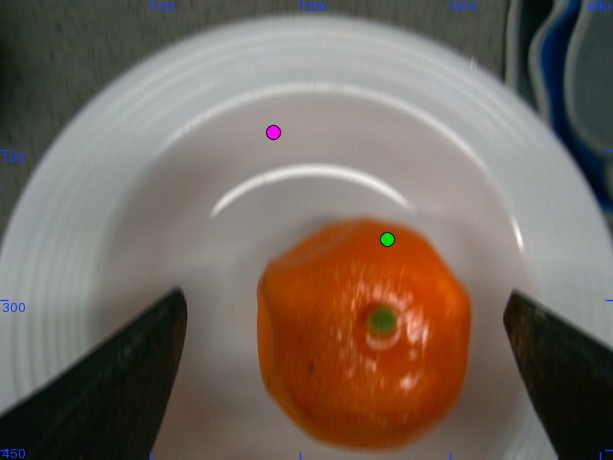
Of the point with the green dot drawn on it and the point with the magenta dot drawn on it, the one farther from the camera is the point with the magenta dot drawn on it.
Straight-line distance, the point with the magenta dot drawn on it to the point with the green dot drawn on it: 2.9 inches.
